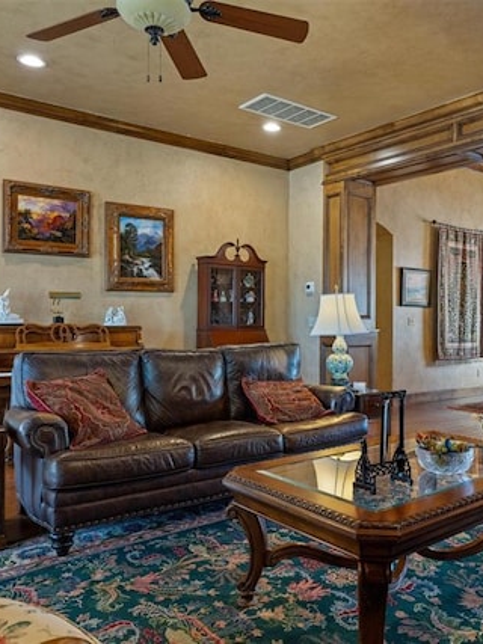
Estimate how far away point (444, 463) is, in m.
2.408
